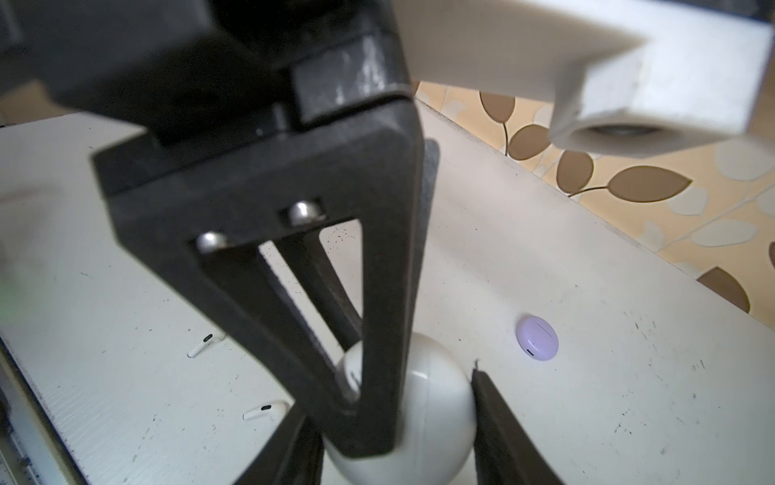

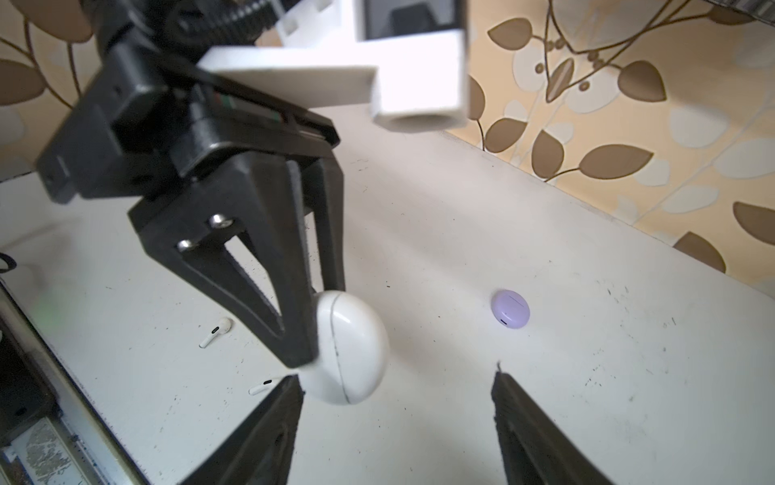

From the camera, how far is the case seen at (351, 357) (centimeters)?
11.5
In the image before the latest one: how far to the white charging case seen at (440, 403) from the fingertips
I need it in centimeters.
2.1
